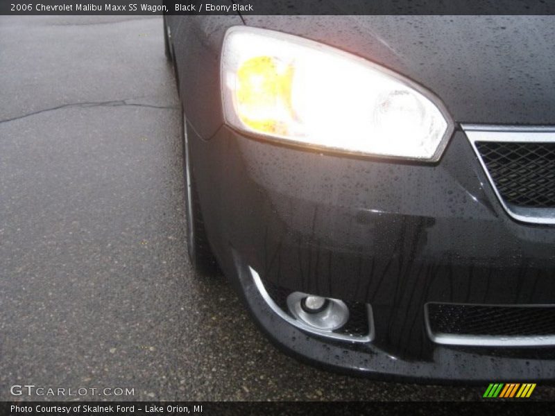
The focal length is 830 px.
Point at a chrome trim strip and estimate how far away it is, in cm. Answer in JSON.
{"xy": [306, 327], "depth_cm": 161.7}
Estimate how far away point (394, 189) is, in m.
1.450
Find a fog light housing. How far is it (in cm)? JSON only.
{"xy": [318, 310], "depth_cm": 163.5}
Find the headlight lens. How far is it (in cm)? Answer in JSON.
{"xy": [327, 98], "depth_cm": 153.2}
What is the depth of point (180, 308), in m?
2.053
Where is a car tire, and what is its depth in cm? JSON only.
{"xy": [195, 218], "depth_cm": 200.4}
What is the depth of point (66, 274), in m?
2.189
